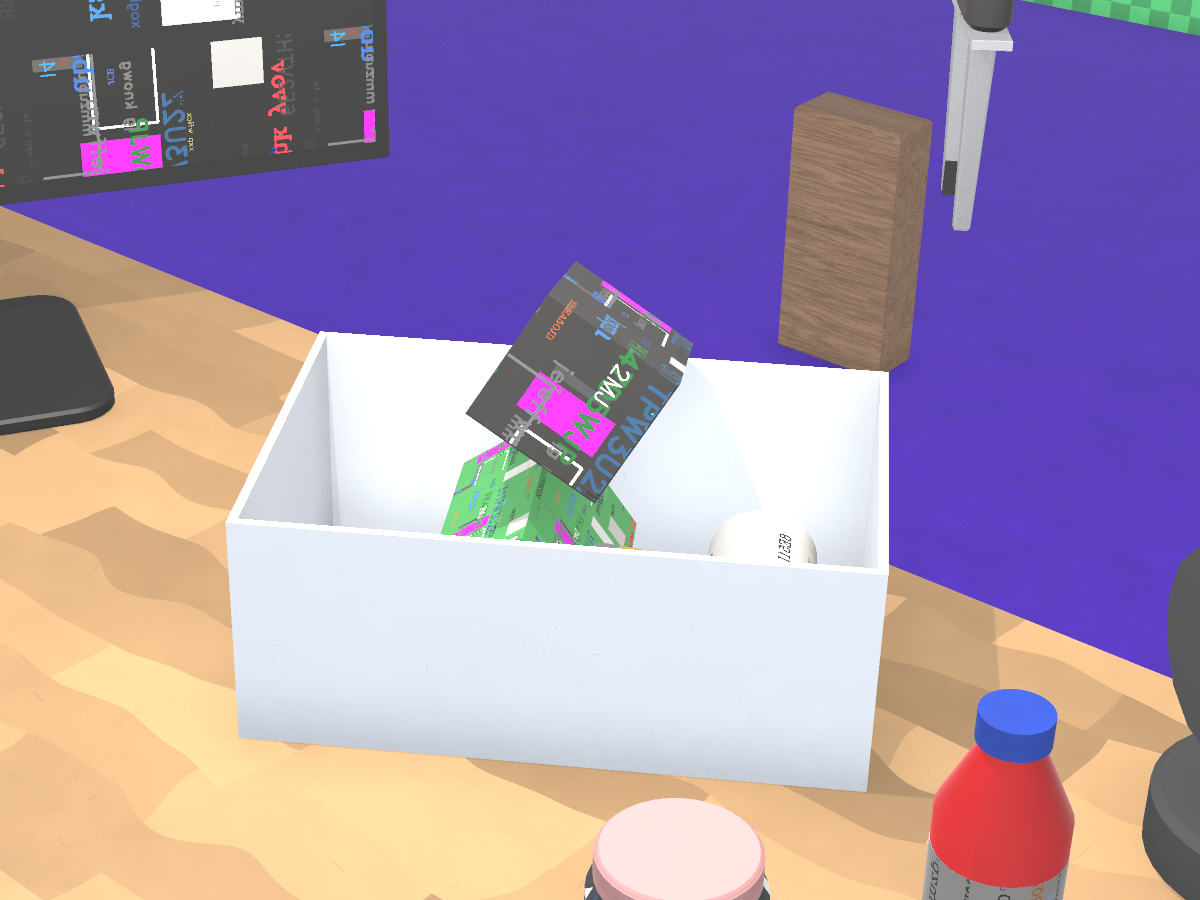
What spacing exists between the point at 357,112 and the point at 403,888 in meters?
0.590

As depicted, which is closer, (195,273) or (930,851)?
(930,851)

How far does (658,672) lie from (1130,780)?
234 millimetres

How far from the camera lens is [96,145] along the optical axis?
4.547 feet

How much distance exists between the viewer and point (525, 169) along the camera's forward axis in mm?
3767

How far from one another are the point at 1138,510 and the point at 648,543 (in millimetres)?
1710

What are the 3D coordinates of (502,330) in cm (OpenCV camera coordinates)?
(-13.7, -16.8, 324.3)

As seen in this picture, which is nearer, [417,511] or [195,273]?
[417,511]

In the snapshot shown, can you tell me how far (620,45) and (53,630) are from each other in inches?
128.17

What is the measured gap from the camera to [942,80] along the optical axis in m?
4.189

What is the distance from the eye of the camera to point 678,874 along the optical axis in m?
0.876

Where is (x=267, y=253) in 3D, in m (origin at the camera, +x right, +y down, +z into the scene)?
(-0.497, -0.294, 3.452)

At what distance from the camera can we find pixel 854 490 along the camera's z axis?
48.43 inches

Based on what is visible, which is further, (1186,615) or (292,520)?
(292,520)

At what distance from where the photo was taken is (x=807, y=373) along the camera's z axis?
120.0 centimetres

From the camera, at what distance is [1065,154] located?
388.5cm

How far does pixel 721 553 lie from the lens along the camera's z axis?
3.836ft
